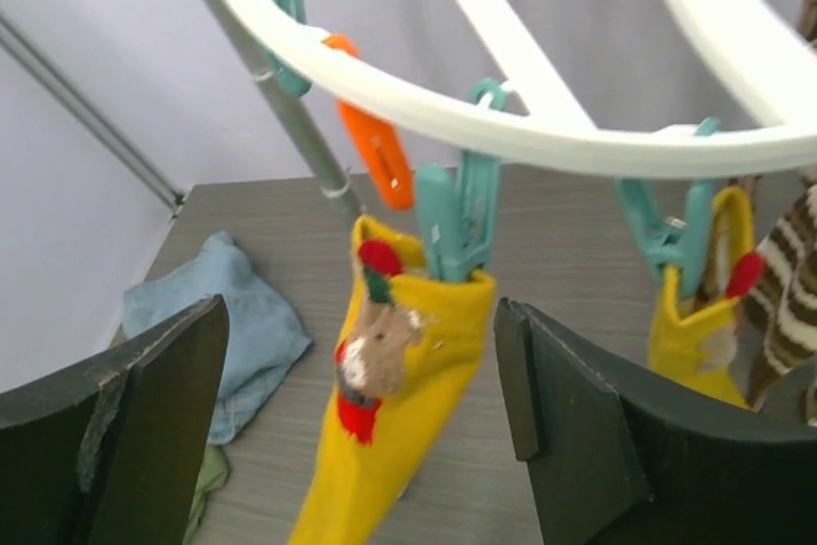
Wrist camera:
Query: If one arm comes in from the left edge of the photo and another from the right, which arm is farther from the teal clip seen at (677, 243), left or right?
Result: Left.
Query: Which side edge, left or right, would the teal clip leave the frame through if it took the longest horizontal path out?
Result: Left.
